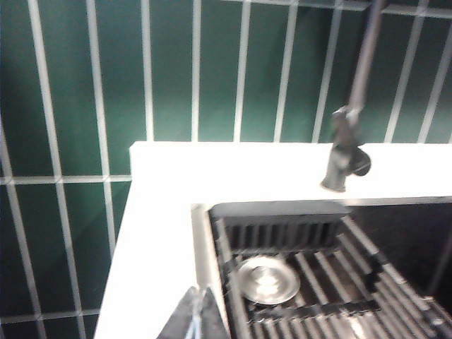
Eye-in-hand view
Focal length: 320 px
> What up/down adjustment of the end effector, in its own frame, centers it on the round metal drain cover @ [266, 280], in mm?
Down by 247 millimeters
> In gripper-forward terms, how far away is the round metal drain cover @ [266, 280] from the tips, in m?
Approximately 0.231 meters
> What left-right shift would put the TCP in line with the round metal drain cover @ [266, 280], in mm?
Right by 52 millimeters
